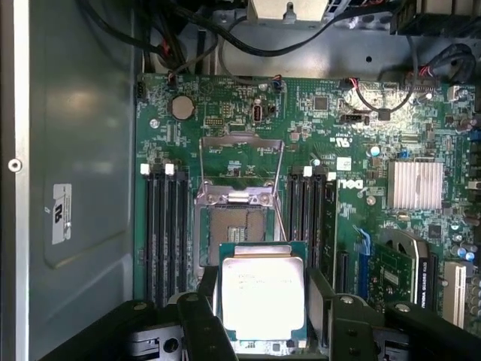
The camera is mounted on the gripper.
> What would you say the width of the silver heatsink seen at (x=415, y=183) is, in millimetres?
approximately 47 mm
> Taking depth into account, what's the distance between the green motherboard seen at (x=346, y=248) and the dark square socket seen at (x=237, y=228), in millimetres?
approximately 102 mm
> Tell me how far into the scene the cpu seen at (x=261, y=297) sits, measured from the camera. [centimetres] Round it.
approximately 14 cm
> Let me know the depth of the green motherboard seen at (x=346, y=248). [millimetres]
approximately 269 mm
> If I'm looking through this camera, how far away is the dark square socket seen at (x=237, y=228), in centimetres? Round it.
approximately 26 cm
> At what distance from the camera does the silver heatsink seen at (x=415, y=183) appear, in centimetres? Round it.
approximately 26 cm
